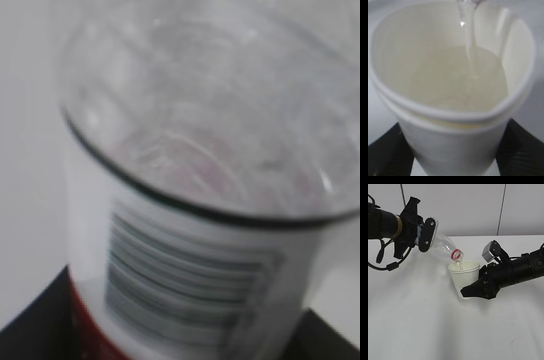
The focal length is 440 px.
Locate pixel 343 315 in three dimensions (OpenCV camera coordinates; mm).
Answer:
(107, 88, 300)

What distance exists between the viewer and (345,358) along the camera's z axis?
0.078 metres

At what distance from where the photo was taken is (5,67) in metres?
0.315

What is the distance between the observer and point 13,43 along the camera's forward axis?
1.045 ft

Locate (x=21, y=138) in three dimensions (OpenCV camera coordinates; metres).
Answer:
(-0.113, -0.030, 0.312)

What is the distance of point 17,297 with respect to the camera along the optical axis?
0.301 m

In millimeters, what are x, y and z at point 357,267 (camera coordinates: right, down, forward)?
(107, 52, 277)

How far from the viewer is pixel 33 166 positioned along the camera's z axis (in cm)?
31.3

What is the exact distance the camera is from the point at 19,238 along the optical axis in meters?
0.307

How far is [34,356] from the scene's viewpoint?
0.243 ft

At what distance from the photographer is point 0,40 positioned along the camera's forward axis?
1.041 ft

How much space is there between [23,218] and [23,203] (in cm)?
1.1

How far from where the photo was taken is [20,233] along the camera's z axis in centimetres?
30.8
